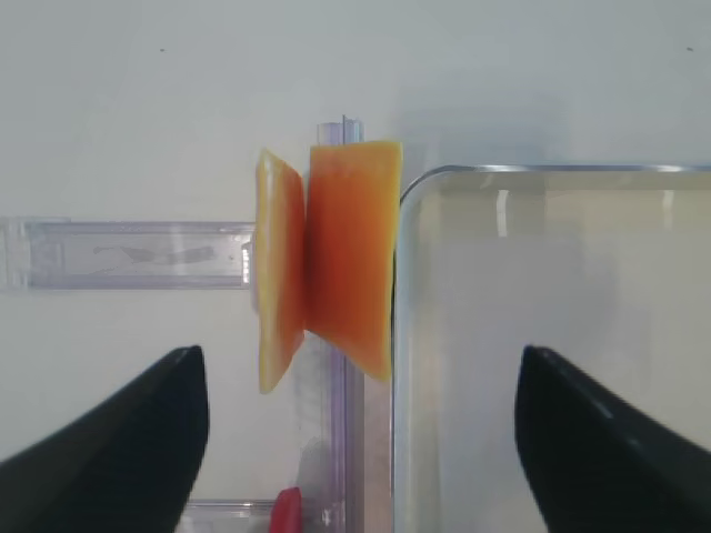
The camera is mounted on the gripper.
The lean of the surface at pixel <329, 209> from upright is 28 deg.
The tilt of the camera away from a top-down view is 7 deg.
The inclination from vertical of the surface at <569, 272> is 90 deg.
